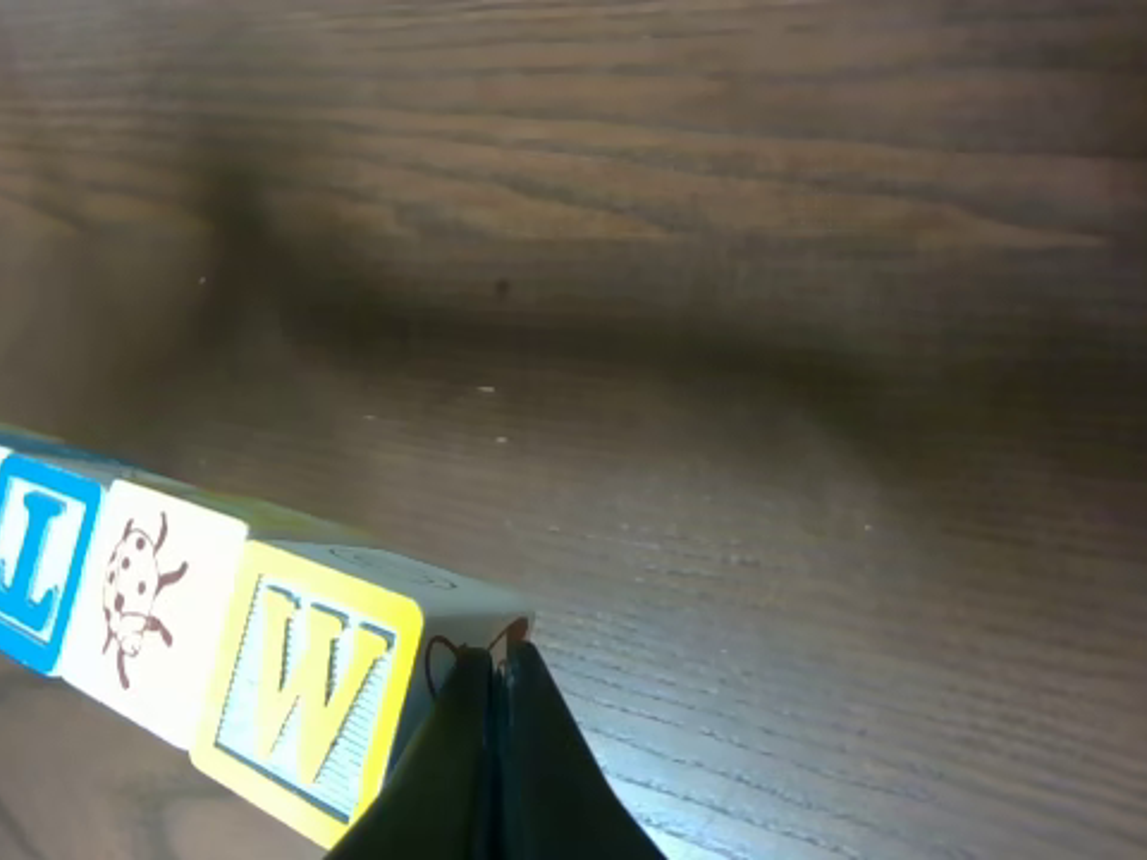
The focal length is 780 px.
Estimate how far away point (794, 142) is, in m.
0.227
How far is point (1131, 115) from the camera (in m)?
0.194
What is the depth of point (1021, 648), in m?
0.182
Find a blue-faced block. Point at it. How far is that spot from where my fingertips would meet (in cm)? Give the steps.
Where the fingertips would meet: pixel (473, 711), depth ≈ 9.5 cm
Blue-faced block: pixel (44, 502), depth ≈ 12.3 cm
Forward = object depth - fingertip depth = 12.3 - 9.5 = 2.8 cm
Right of the fingertips ≈ -6.9 cm
Down from the fingertips ≈ -2.3 cm
Distance = sqrt(forward^2 + right^2 + down^2) = sqrt(2.8^2 + (-6.9)^2 + (-2.3)^2) = 7.8 cm
